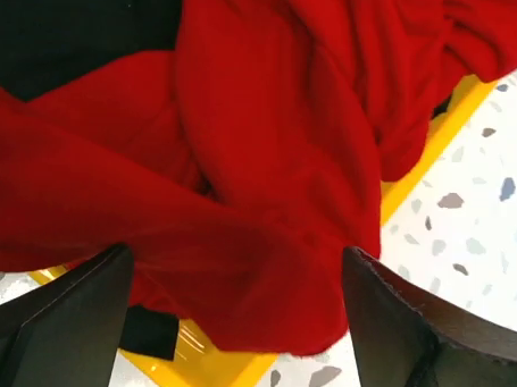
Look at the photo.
### Checking: how far is the red cloth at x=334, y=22 from my camera right now? A rough figure will do.
That's 8 inches.

### Where does the red cloth sit, left or right, with respect to the gripper?
My answer: right.

